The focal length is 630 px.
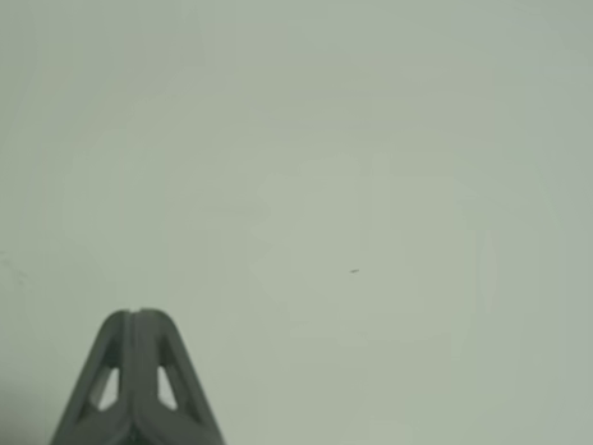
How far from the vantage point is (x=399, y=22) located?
2.009ft

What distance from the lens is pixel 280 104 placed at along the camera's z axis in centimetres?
62.4

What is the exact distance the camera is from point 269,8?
58.7cm

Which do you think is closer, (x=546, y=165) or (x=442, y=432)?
(x=546, y=165)

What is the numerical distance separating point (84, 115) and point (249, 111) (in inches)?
6.24

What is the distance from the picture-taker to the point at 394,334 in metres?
0.76

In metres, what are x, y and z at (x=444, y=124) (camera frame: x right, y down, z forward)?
(0.133, -0.089, 0.659)

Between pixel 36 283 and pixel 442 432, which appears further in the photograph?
pixel 442 432

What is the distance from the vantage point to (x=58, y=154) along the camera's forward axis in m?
0.60

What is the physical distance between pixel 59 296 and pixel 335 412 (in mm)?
374

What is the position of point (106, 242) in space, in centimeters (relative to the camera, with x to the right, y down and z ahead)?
(-20.1, 1.9, 65.2)

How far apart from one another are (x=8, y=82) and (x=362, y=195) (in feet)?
1.21

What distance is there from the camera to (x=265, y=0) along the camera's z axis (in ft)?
1.92

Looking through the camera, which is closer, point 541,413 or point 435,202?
point 435,202

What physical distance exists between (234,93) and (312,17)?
92 millimetres

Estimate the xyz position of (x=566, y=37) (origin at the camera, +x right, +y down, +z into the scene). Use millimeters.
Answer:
(229, -158, 641)

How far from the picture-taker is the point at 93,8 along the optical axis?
55.7cm

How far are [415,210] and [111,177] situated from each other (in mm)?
312

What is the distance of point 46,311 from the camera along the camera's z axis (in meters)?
0.68

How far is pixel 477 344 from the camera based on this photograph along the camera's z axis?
0.78m

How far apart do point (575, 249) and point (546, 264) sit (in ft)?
0.10
